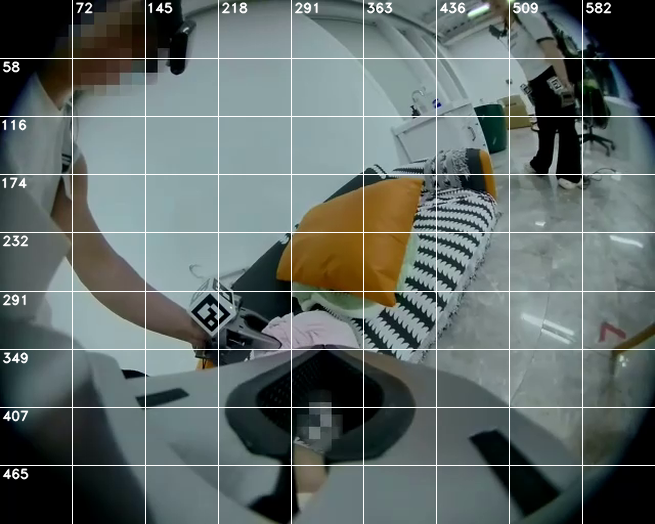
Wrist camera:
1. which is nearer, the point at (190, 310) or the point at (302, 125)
I'd say the point at (190, 310).
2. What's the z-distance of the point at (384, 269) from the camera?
Its depth is about 304 mm.
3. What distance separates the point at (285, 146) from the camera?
Around 696 mm.
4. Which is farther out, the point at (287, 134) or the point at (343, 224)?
The point at (287, 134) sits farther back.
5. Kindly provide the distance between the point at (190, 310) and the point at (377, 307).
About 434 mm apart.
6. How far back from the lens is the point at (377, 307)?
I'd estimate 418 mm.
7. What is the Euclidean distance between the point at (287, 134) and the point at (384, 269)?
Approximately 882 mm.
